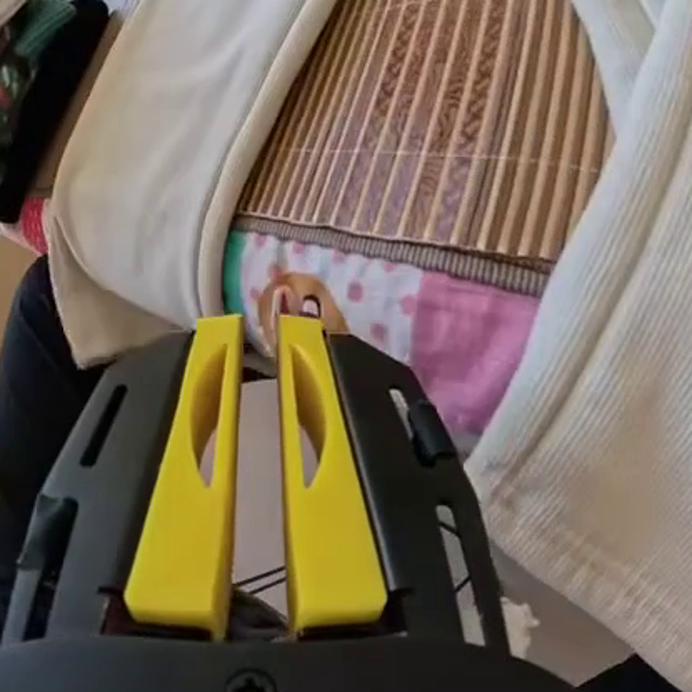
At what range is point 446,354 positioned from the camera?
0.22m

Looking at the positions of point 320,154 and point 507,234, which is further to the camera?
point 320,154

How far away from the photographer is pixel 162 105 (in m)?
0.35

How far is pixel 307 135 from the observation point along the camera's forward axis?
27.8 centimetres

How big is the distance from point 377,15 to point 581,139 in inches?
6.60

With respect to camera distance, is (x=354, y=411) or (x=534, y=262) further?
(x=534, y=262)

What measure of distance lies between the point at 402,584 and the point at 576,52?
237mm

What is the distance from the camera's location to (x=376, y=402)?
0.10m

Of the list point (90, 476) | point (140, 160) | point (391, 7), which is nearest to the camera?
point (90, 476)

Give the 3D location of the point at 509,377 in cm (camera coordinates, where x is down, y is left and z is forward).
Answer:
(1.4, -7.3, 20.5)

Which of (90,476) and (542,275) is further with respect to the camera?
(542,275)

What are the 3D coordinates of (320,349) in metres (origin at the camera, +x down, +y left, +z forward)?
(0.001, 0.006, 0.110)

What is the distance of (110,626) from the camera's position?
5.3cm

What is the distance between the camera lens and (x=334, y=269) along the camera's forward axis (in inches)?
9.94

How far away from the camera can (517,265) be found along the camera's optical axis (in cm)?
19.5

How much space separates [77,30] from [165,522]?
709 millimetres

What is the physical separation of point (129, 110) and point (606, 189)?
0.41 meters

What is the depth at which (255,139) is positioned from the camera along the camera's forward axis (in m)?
0.29

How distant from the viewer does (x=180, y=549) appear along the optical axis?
0.209 feet

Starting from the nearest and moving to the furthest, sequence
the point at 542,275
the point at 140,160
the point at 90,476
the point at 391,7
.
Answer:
the point at 90,476
the point at 542,275
the point at 391,7
the point at 140,160

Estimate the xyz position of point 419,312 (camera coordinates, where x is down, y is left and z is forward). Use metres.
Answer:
(-0.016, -0.035, 0.224)

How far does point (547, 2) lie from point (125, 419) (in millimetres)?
271

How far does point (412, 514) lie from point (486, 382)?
149 mm
